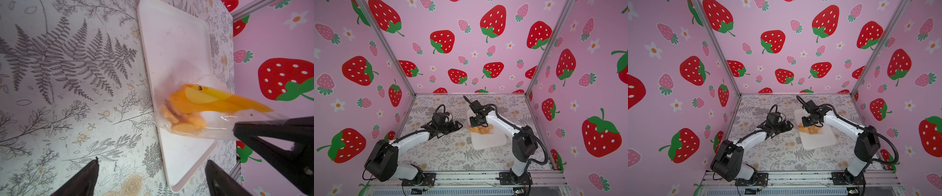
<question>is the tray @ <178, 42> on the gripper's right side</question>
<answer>yes</answer>
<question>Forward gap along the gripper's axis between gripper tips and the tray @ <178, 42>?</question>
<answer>23.9 cm</answer>
